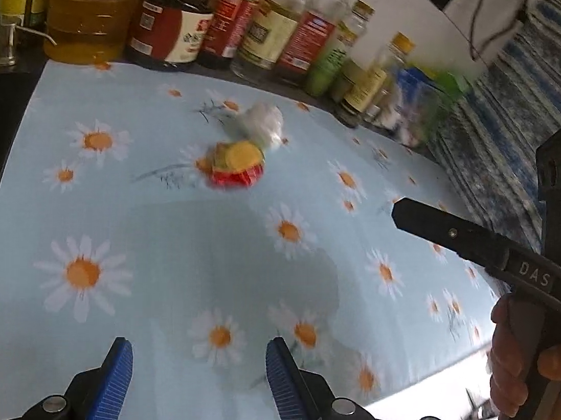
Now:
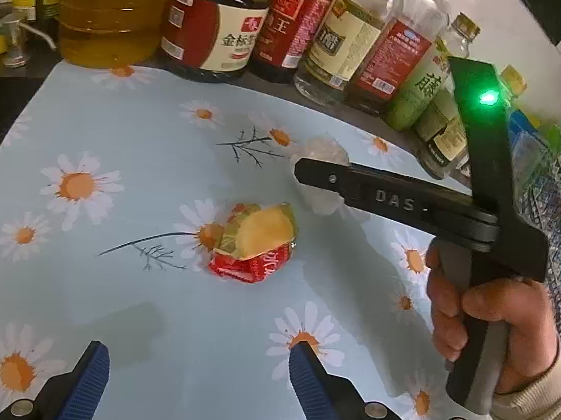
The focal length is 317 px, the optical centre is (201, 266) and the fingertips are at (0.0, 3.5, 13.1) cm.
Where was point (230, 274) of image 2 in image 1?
[228, 183]
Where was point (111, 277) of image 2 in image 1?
[144, 195]
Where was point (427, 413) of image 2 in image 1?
[392, 280]
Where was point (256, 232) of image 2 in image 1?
[238, 156]
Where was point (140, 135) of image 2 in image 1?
[133, 107]
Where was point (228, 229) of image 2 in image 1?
[218, 157]
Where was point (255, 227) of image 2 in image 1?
[237, 153]
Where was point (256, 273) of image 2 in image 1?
[245, 181]
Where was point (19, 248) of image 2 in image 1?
[63, 184]
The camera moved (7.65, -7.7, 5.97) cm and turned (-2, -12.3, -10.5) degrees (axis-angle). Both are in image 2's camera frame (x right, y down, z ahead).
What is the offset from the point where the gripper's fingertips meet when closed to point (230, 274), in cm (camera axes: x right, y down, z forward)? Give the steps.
Match in image 1: (228, 183)
Lens distortion: small
With the camera's turn undone = (228, 183) rotated by (2, 12.3, 10.5) degrees = (316, 180)
Shift in y = 180 - 274 = -94 px
Pixels from centre = 180 - 266 = -86 px
Depth = (focal length * move down - pixels from centre * move ahead) / shift = (317 * (-7.7) - (-86) * 5.97) / (-94) = (-2440.9 - (-513.42)) / (-94) = -1927.48 / (-94) = 20.5 cm
Right of the camera = (x - centre x) * depth / focal length = (230 - 201) * 20.5 / 317 = 1.9 cm
Down from the camera = (y - centre y) * depth / focal length = (274 - 266) * 20.5 / 317 = 0.5 cm
From the fingertips = (right, down, depth) - fingertips = (1.9, 0.5, 20.5) - (0.0, 3.5, 13.1) = (1.9, -3.0, 7.4) cm
Would the fingertips close on that exact spot? no
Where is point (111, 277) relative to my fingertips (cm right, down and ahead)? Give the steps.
Match in image 1: (144, 195)
Lens distortion: small
With the camera's turn undone = (144, 195) rotated by (2, 12.3, 10.5) degrees = (227, 181)
Shift in x = 227 - 111 = 116 px
Pixels from centre = 227 - 201 = 26 px
Depth = (focal length * move right - pixels from centre * move ahead) / shift = (317 * 7.65 - 26 * 5.97) / 116 = (2425.05 - 155.22) / 116 = 2269.83 / 116 = 19.6 cm
Right of the camera = (x - centre x) * depth / focal length = (111 - 201) * 19.6 / 317 = -5.6 cm
Down from the camera = (y - centre y) * depth / focal length = (277 - 266) * 19.6 / 317 = 0.7 cm
From the fingertips = (right, down, depth) - fingertips = (-5.6, 0.7, 19.6) - (0.0, 3.5, 13.1) = (-5.6, -2.8, 6.5) cm
Would the fingertips close on that exact spot? no
